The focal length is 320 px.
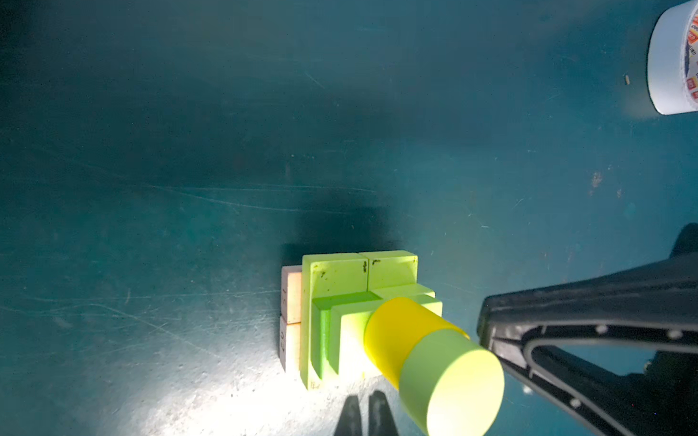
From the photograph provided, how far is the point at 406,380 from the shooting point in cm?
10.2

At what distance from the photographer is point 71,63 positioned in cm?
13.0

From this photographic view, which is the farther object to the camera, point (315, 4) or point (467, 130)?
point (467, 130)

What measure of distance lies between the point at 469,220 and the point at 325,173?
4.34 inches

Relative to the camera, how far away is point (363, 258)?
0.517 ft

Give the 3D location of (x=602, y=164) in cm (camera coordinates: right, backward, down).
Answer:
(22.8, -27.5, -4.5)

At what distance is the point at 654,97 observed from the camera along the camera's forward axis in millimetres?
289

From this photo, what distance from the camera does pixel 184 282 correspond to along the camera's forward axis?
15.5 centimetres

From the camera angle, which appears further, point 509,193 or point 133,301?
point 509,193

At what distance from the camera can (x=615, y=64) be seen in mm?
265

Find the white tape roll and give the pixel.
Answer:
(684,57)

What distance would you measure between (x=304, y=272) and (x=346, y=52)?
11.1cm

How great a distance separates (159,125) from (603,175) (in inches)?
13.39

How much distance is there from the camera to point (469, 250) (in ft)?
0.734

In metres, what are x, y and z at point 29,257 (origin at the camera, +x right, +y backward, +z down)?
(-0.125, -0.132, 0.014)

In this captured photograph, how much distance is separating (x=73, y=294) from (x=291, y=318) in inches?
3.56

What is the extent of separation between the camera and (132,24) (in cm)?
13.6

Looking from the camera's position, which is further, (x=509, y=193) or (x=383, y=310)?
(x=509, y=193)
